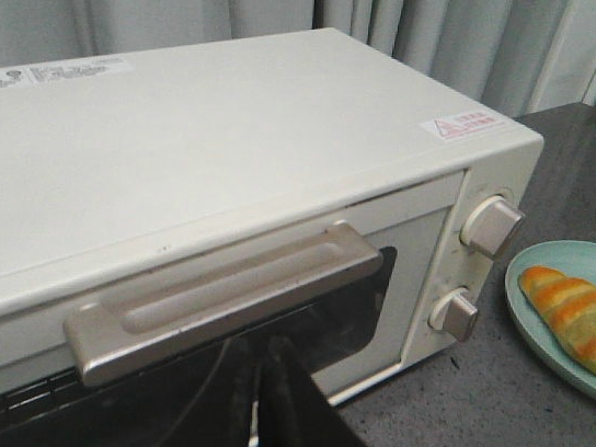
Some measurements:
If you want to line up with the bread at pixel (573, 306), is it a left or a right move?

Right

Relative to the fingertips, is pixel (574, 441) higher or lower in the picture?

Lower

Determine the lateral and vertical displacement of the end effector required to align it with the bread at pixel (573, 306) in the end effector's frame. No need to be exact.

Right by 26 cm / down by 15 cm

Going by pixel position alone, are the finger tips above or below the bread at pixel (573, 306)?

Below

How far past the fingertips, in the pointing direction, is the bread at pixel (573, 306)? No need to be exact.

~29 cm

